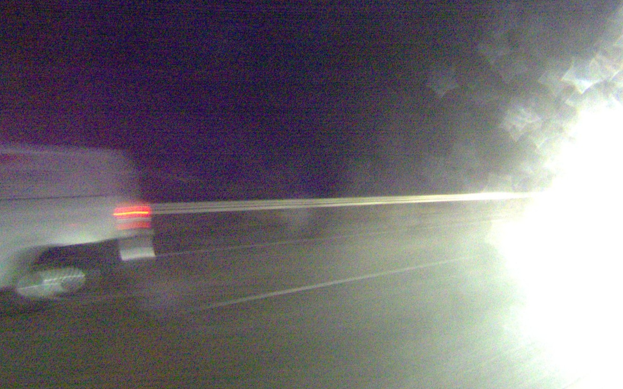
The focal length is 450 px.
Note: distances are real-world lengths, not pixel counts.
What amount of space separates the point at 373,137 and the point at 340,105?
12.2m

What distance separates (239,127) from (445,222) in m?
13.4

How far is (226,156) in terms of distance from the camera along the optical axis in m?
23.4

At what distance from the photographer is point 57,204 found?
5391mm

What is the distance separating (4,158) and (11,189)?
35 cm

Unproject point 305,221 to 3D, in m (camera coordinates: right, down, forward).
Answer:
(-0.16, 0.87, 15.28)

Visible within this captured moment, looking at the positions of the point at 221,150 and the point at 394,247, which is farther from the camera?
the point at 221,150

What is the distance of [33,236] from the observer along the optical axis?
17.3ft

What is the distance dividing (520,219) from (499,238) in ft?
17.6

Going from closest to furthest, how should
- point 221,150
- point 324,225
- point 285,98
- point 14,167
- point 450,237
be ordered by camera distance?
1. point 14,167
2. point 450,237
3. point 324,225
4. point 221,150
5. point 285,98

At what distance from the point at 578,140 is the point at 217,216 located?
1888 inches

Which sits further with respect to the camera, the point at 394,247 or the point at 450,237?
the point at 450,237

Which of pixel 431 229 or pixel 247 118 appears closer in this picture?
pixel 431 229

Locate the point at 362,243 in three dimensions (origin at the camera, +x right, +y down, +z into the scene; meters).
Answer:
(1.16, 1.07, 10.11)

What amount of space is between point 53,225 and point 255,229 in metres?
8.76

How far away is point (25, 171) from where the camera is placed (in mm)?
5310

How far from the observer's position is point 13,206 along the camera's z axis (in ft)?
16.9

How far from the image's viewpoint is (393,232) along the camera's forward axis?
12.0m

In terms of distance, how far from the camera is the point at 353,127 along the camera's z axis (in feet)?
92.3

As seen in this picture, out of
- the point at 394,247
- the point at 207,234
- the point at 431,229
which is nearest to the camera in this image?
the point at 394,247

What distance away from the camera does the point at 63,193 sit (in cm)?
546

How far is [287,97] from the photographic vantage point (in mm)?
35333

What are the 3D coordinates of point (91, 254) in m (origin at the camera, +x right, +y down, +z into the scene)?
(-2.59, 0.68, 5.64)
